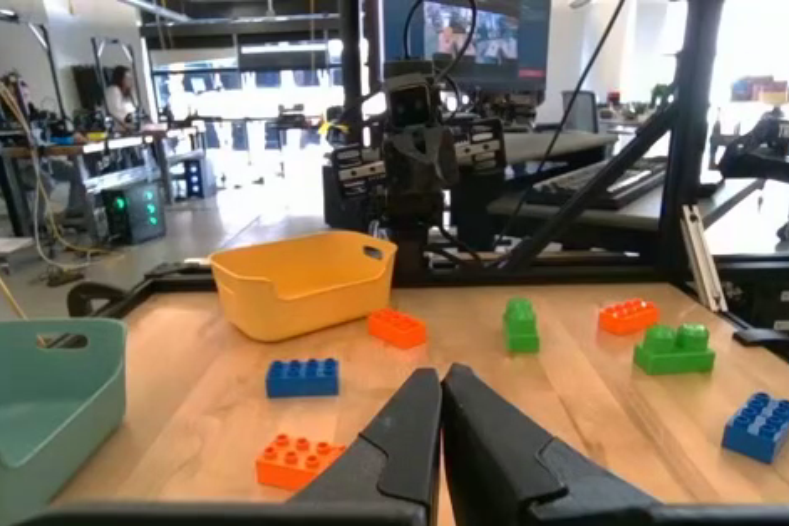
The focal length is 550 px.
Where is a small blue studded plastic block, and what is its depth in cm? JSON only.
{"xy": [759, 428], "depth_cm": 37.7}
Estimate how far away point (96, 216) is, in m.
4.423
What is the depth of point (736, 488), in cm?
35.0
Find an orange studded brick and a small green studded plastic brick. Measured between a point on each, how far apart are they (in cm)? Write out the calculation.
Orange studded brick: pixel (625, 319), depth ≈ 58.6 cm
Small green studded plastic brick: pixel (674, 352), depth ≈ 50.0 cm
Offset across the image ≈ 3.0 cm
Depth offset = 58.6 - 50.0 = 8.6 cm
Total distance = √(offset across the image² + depth offset²) = √(3.0² + 8.6²) = 9.1 cm
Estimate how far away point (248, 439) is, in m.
0.420
